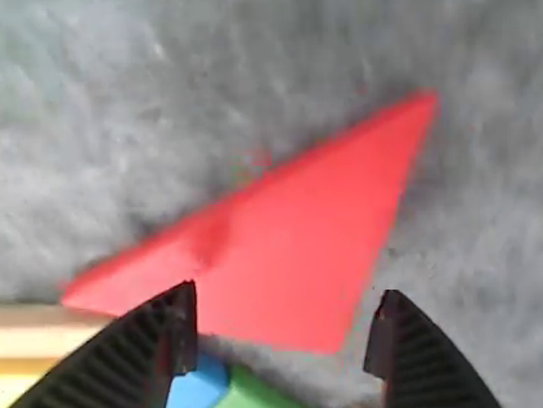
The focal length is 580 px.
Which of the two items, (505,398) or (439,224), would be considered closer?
(439,224)

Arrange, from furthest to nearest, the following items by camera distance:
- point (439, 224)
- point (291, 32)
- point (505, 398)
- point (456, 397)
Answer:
point (505, 398)
point (439, 224)
point (291, 32)
point (456, 397)

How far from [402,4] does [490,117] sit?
1.26 inches

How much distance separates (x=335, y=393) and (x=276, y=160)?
7.2 centimetres

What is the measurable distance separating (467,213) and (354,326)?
4.1 centimetres

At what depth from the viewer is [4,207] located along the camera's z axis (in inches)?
5.39

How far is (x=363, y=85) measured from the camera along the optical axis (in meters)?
0.127

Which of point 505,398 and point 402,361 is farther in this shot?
point 505,398

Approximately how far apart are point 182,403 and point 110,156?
0.068m

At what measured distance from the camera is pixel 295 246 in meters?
0.135

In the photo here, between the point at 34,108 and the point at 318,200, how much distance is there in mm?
66

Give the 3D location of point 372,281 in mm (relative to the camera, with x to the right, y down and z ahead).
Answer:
(25, 19, 150)

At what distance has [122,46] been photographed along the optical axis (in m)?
0.121

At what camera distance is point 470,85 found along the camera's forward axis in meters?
0.128

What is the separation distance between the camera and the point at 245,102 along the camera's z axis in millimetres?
128

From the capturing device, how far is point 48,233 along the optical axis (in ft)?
0.461

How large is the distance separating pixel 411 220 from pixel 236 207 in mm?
42

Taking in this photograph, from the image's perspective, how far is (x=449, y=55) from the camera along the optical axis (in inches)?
4.91

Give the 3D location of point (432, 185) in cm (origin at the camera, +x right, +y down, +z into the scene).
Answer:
(3.7, -0.4, 13.8)

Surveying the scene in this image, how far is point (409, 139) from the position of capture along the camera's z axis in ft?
0.409

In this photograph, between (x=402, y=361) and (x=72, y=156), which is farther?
(x=72, y=156)

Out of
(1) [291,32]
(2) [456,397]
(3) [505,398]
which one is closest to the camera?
(2) [456,397]

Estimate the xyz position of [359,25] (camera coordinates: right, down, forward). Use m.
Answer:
(0.018, -0.037, 0.121)
